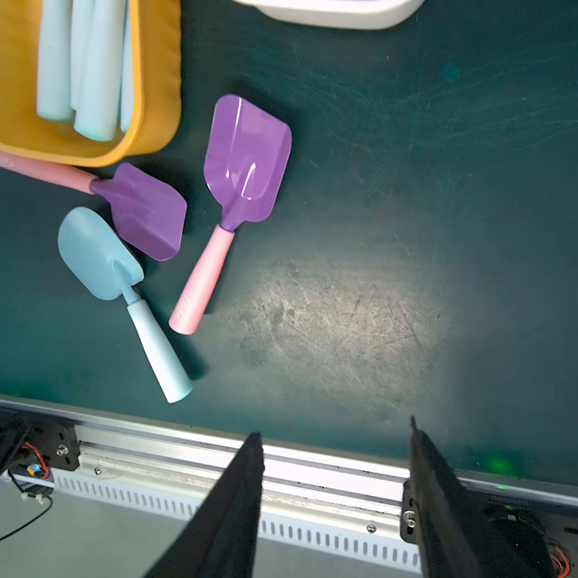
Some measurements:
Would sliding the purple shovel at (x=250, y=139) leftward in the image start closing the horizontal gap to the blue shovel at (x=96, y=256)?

yes

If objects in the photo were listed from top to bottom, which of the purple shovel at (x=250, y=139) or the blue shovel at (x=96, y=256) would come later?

the blue shovel

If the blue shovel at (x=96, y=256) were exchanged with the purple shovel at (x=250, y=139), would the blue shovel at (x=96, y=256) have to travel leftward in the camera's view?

no

